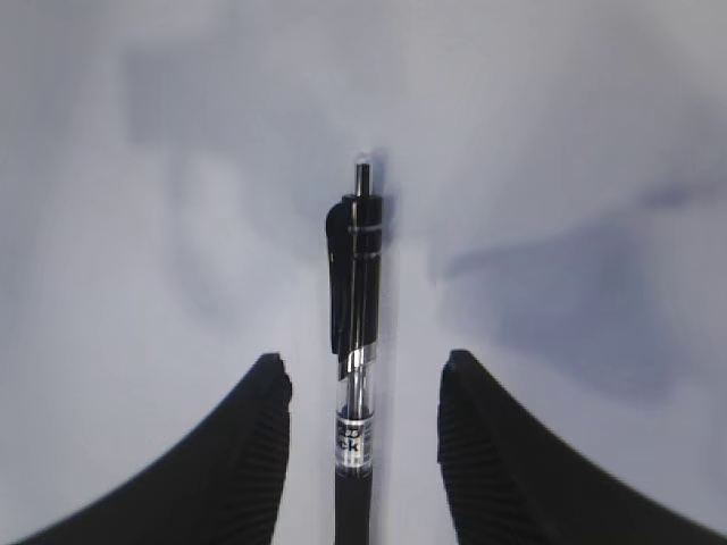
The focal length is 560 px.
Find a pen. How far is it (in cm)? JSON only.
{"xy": [354, 218], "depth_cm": 15.1}
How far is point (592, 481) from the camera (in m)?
0.07
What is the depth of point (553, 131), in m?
0.14
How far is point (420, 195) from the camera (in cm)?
15.6
